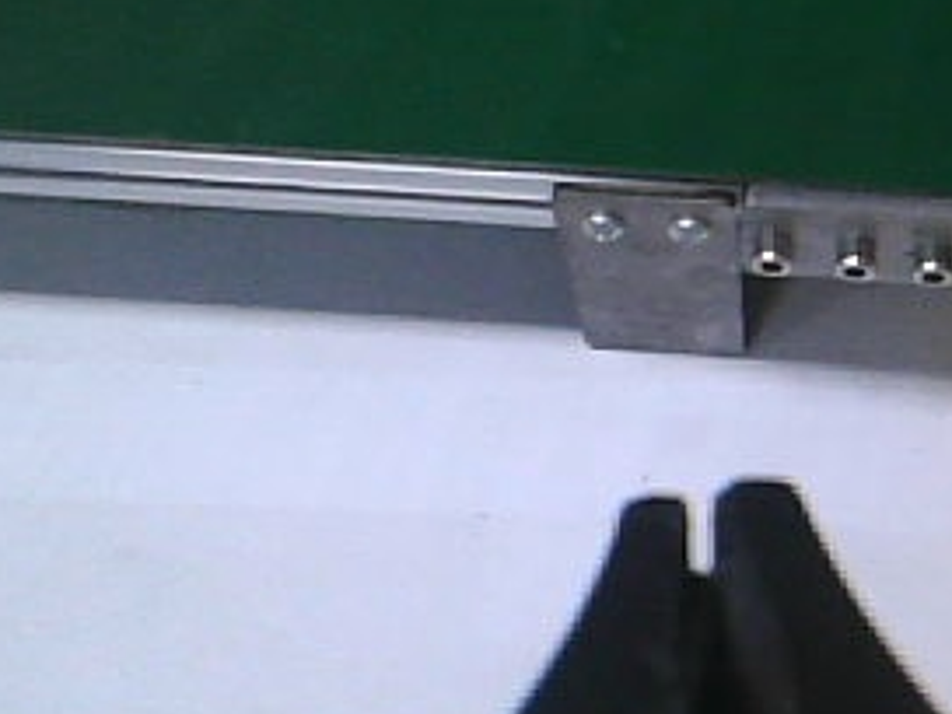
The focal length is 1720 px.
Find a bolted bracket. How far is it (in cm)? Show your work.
Location: (656, 281)
Edges: (568, 269), (736, 269)
Span in pixels = 736 - 568 = 168 px
Physical span ≈ 3.3 cm
Depth = focal length * physical span / span in pixels = 1720 * 3.3 / 168 = 33.8 cm
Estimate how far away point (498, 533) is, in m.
0.349
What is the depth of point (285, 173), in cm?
31.1
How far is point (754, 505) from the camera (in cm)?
11.1
